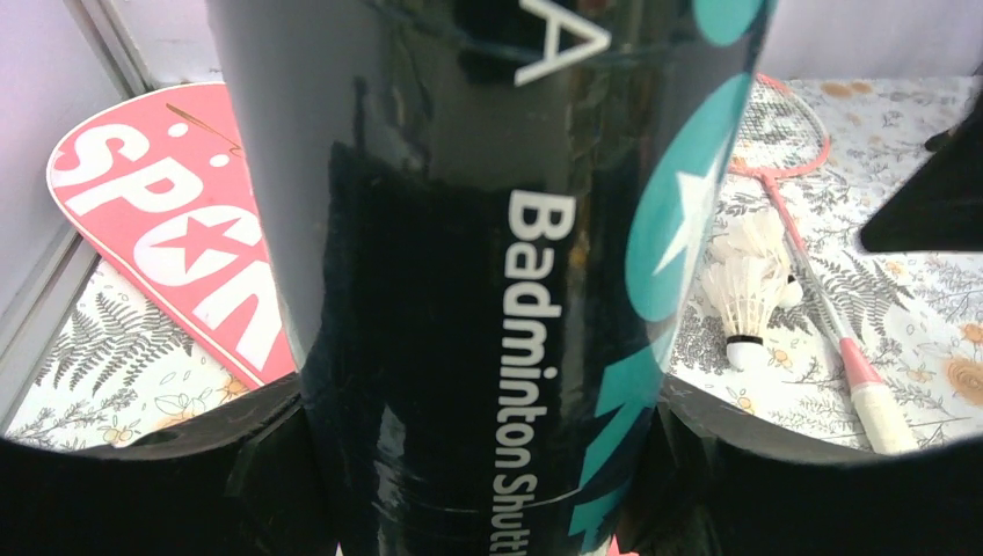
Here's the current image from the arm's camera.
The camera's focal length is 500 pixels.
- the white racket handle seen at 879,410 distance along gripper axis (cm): 7.7
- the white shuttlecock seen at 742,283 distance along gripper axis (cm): 18.9
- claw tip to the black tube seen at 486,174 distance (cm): 10.2
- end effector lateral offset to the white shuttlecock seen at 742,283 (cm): right 21.2
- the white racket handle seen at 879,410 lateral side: right
